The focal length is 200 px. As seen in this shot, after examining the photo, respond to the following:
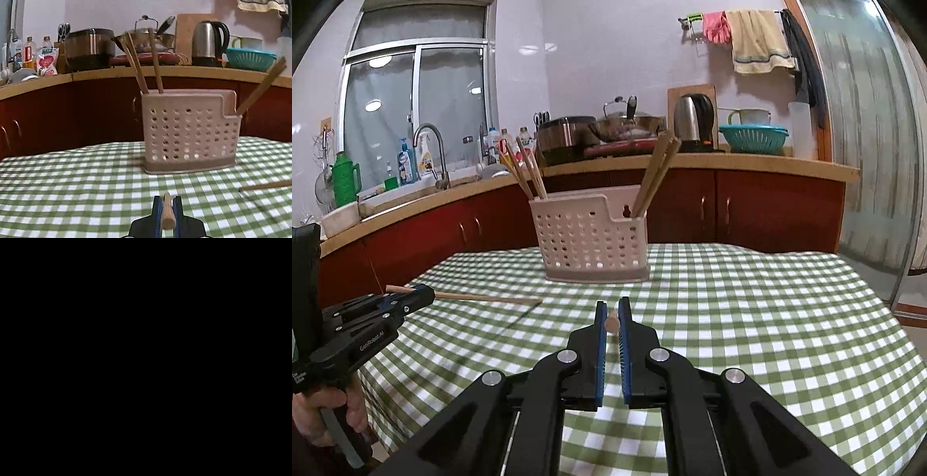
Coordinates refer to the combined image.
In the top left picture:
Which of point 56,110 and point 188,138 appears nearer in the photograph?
point 188,138

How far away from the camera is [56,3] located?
4.405ft

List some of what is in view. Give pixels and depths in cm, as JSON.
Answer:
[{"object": "holder", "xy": [190, 130], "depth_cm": 33.4}, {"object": "checked counter", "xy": [69, 190], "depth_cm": 31.6}]

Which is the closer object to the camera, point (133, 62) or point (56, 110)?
point (133, 62)

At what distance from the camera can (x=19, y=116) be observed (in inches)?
24.58

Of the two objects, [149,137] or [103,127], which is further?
[103,127]

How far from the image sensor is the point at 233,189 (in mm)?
293

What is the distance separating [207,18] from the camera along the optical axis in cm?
110.2

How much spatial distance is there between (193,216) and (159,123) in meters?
0.157

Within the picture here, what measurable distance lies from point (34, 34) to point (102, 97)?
0.901 m

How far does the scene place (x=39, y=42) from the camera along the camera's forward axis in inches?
42.89

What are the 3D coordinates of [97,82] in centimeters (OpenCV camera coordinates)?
(-21.0, -16.0, 85.3)

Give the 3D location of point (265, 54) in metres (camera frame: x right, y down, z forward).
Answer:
(0.552, -0.331, 0.809)

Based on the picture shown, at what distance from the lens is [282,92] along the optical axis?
1.962 feet

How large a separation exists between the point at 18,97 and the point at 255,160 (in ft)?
2.472

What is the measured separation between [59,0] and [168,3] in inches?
36.04

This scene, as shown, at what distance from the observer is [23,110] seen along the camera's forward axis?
643mm

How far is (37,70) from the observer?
1.028 metres
